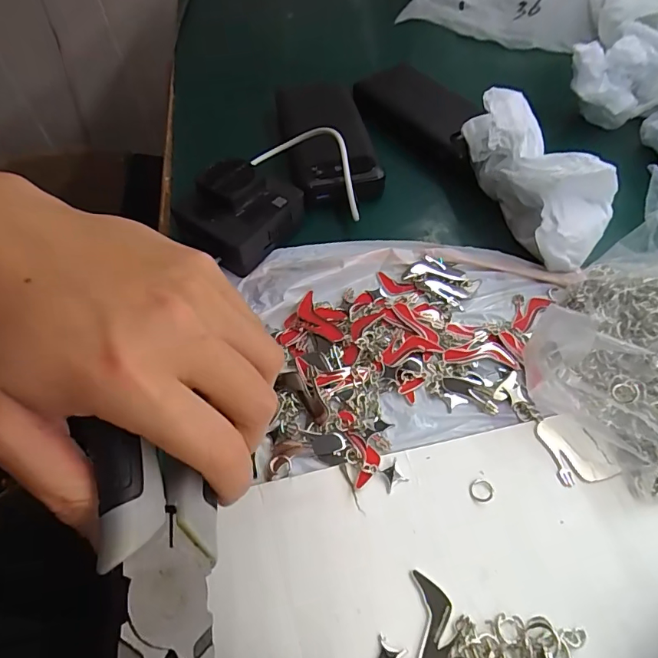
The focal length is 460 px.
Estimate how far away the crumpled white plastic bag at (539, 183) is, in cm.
35.0
